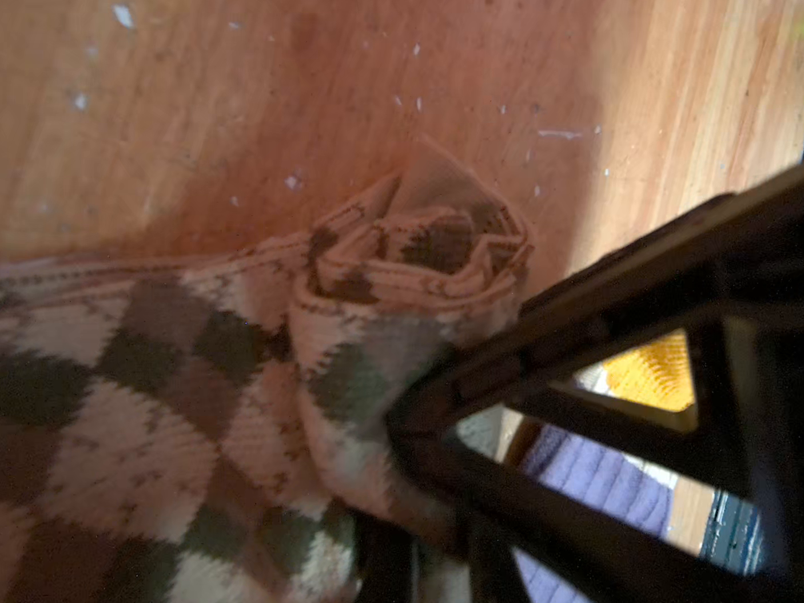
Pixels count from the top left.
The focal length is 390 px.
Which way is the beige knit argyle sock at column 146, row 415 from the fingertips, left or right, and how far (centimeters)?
Left by 5 centimeters.
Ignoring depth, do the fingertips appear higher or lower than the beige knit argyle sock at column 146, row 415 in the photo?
Lower.
